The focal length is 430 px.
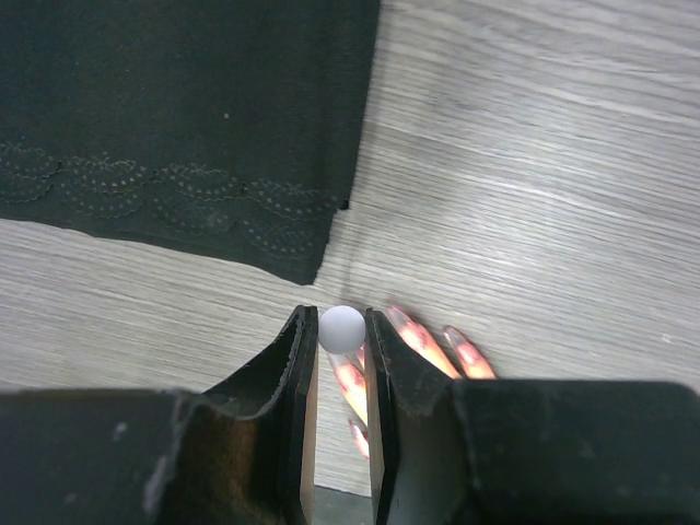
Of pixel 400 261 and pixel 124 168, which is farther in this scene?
pixel 400 261

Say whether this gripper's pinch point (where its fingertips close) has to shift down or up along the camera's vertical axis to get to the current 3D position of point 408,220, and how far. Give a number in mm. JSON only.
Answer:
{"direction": "up", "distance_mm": 37}

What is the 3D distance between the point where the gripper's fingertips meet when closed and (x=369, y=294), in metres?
0.050

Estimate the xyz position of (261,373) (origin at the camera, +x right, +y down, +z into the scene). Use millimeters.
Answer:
(-18, 22, 88)

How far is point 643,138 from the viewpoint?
0.153 meters

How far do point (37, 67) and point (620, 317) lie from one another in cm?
25.4

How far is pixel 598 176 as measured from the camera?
0.161 meters

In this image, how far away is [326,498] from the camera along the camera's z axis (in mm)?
285

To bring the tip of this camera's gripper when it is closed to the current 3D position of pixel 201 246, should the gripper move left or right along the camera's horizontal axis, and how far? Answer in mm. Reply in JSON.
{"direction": "left", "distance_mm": 58}

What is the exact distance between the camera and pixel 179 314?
21.4 centimetres

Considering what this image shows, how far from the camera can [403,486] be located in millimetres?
63

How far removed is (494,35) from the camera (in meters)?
0.141

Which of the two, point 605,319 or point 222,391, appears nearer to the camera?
point 222,391

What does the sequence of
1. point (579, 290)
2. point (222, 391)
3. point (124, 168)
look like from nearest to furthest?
1. point (222, 391)
2. point (124, 168)
3. point (579, 290)

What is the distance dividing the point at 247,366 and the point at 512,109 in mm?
126

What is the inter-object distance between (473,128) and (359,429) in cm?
15.9

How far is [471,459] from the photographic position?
3.3 cm

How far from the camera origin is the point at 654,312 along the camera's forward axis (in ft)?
0.623

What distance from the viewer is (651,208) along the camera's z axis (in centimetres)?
16.6

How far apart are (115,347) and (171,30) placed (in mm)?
166

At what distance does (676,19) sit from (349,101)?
0.348ft

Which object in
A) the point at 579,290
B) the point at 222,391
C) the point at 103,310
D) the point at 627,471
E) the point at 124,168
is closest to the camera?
the point at 627,471

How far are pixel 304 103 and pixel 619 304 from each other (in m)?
0.160

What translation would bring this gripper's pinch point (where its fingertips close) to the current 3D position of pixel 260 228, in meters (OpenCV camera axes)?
(-0.031, -0.032, 0.016)

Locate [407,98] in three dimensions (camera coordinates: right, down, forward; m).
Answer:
(0.020, -0.059, 0.153)

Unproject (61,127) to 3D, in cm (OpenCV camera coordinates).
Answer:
(-10.8, -5.1, 15.9)

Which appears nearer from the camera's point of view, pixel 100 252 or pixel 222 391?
pixel 222 391
